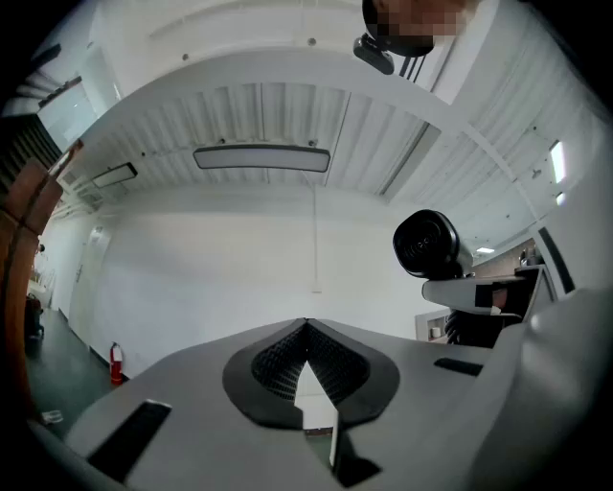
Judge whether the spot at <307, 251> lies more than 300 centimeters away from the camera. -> no
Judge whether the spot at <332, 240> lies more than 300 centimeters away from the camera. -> no
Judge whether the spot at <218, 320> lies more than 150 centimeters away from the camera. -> no
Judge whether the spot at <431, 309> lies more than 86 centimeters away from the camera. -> yes
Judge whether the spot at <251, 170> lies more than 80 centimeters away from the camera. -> yes
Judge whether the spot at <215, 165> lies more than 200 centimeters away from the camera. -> no
